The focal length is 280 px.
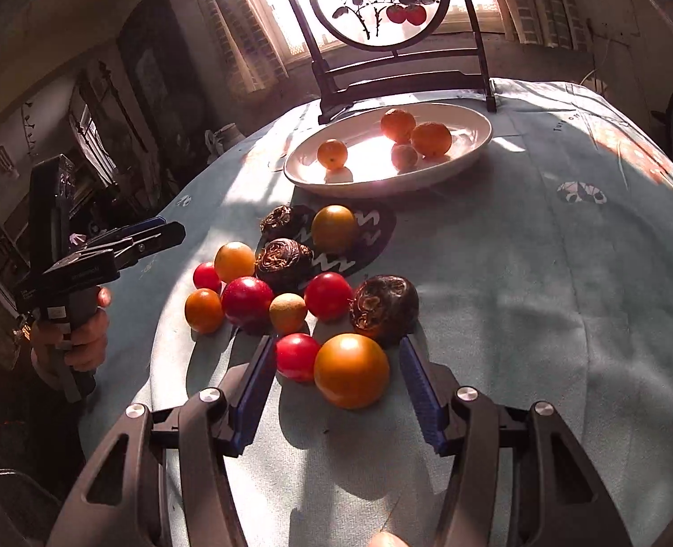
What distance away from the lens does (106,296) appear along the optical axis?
0.605 ft

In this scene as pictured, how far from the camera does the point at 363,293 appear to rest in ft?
0.546

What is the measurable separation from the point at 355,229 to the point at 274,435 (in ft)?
0.515

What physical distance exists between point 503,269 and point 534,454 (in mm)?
137

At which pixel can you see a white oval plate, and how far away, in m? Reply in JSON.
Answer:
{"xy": [474, 130], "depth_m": 0.274}

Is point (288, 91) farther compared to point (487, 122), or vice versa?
point (288, 91)

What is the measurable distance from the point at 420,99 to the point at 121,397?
695mm

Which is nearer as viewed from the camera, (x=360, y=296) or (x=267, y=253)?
(x=360, y=296)

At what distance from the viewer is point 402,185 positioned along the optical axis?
0.717 ft

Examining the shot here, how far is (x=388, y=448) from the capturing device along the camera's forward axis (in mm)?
114

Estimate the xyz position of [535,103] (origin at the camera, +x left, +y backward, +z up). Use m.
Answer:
(-0.349, -0.319, 0.299)

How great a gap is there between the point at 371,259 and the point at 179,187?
7.108 ft

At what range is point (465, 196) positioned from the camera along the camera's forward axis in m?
0.221

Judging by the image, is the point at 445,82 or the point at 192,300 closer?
the point at 192,300

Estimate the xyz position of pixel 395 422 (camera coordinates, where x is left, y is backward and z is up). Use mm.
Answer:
(-29, -123, -76)

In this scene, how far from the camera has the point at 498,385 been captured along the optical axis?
0.110 meters

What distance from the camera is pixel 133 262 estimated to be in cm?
15.6

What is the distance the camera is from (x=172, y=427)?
6.3cm

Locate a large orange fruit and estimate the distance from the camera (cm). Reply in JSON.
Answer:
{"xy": [352, 370], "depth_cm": 12.1}

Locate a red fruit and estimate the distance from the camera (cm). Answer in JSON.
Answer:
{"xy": [298, 357], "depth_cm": 14.7}
